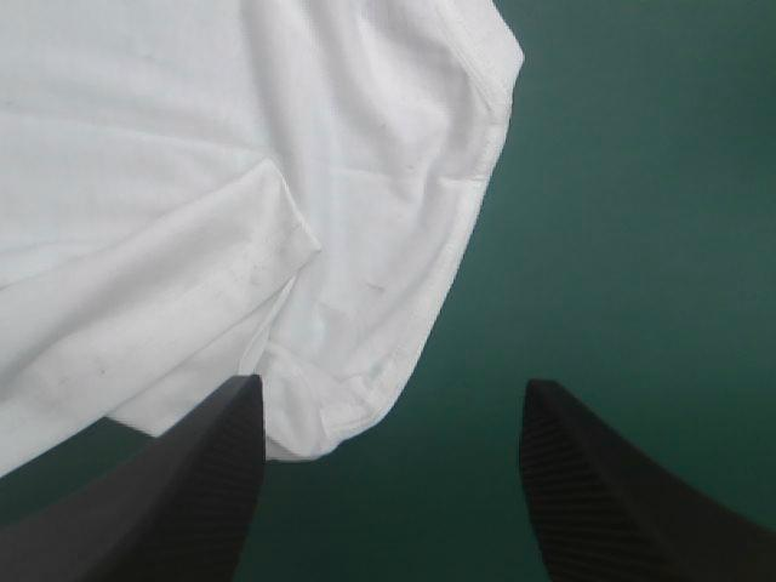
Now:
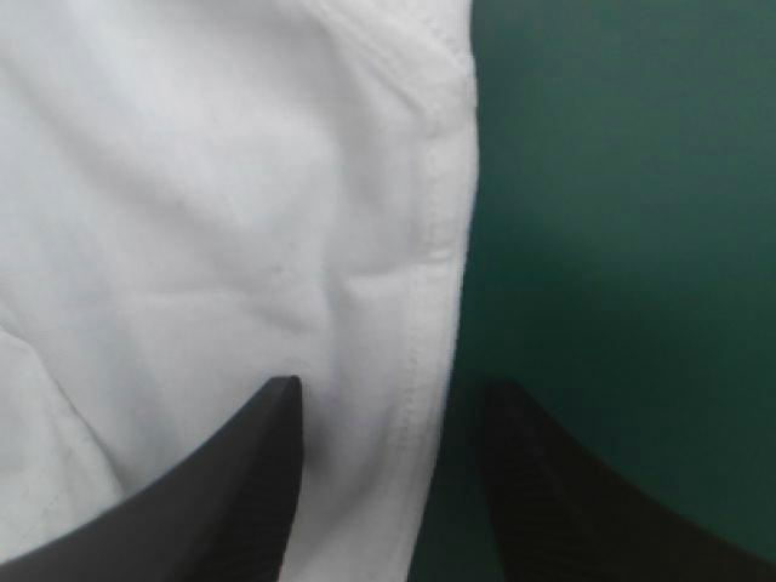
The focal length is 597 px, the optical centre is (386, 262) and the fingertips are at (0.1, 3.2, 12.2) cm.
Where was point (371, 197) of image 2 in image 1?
[462, 142]
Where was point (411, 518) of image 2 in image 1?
[432, 307]
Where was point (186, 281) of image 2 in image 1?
[364, 165]
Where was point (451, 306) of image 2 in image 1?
[478, 201]
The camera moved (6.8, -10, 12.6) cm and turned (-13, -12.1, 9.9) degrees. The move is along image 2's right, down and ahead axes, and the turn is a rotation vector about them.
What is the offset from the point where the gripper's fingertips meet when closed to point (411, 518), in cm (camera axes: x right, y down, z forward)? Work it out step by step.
Same point in image 1: (432, 307)
Lens distortion: small
Corrected for the turn = (432, 307) rotated by (13, 12.1, -9.9) degrees = (559, 150)
Disparity in y = 150 - 518 = -368 px
Pixels from centre = 150 - 262 = -112 px
Depth = (focal length * move down - pixels from centre * move ahead) / disparity = (597 * (-10) - (-112) * 12.6) / (-368) = (-5970 - (-1411.2)) / (-368) = -4558.8 / (-368) = 12.4 cm
Right of the camera = (x - centre x) * depth / focal length = (411 - 386) * 12.4 / 597 = 0.5 cm
Down from the camera = (y - centre y) * depth / focal length = (518 - 262) * 12.4 / 597 = 5.3 cm
From the fingertips = (right, down, depth) - fingertips = (0.5, 5.3, 12.4) - (0.1, 3.2, 12.2) = (0.4, 2.1, 0.2) cm
If I closed now, would that point be between the fingertips? no
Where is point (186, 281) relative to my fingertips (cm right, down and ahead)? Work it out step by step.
Same point in image 1: (364, 165)
Lens distortion: small
Corrected for the turn = (364, 165) rotated by (13, 12.1, -9.9) degrees = (464, 10)
Disparity in x = 464 - 186 = 278 px
Pixels from centre = 464 - 386 = 78 px
Depth = (focal length * move right - pixels from centre * move ahead) / disparity = (597 * 6.8 - 78 * 12.6) / 278 = (4059.6 - 982.8) / 278 = 3076.8 / 278 = 11.1 cm
Right of the camera = (x - centre x) * depth / focal length = (186 - 386) * 11.1 / 597 = -3.7 cm
Down from the camera = (y - centre y) * depth / focal length = (281 - 262) * 11.1 / 597 = 0.4 cm
From the fingertips = (right, down, depth) - fingertips = (-3.7, 0.4, 11.1) - (0.1, 3.2, 12.2) = (-3.8, -2.8, -1.1) cm
If I closed now, would that point be between the fingertips? no
